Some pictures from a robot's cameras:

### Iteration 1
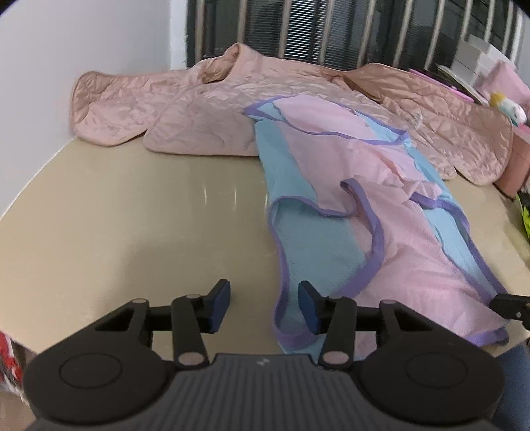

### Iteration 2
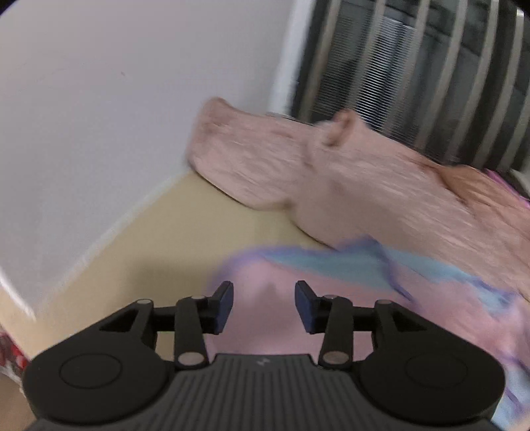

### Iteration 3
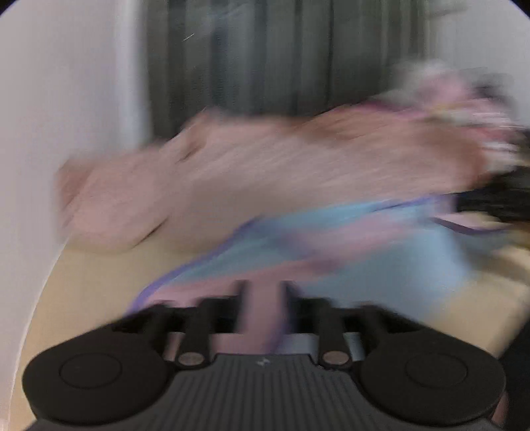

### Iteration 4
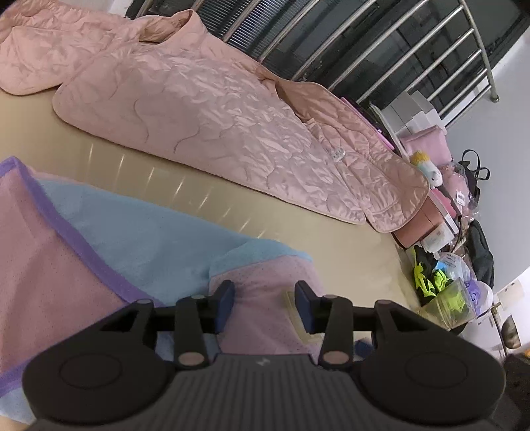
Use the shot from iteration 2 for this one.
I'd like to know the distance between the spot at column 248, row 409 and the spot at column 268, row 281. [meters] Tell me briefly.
approx 0.20 m
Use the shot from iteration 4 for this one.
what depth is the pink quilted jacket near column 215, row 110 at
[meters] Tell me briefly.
0.34 m from the camera.
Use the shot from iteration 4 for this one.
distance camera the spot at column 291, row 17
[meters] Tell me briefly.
0.57 m from the camera.
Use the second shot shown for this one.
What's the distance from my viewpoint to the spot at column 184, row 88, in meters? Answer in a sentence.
I'd say 0.29 m.
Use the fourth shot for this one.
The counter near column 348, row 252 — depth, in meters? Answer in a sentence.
It's about 0.34 m away.
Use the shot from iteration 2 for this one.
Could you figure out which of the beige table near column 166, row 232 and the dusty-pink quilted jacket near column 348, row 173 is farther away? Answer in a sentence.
That's the dusty-pink quilted jacket.
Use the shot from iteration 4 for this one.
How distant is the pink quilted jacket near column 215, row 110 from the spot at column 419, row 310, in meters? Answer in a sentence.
I get 0.51 m.
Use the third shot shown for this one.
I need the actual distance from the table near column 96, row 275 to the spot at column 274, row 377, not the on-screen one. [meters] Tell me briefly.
Close to 0.29 m.
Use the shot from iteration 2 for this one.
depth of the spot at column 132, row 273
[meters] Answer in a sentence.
It's roughly 0.21 m from the lens.
